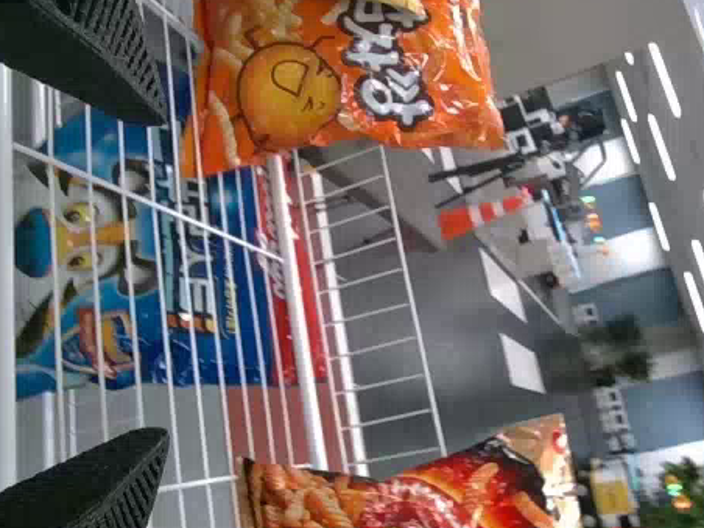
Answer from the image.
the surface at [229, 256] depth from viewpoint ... 0.490 m.
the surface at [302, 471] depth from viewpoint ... 0.368 m.
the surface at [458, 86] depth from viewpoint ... 0.446 m.
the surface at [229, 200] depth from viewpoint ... 0.496 m.
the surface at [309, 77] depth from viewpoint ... 0.446 m.
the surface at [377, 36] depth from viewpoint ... 0.454 m.
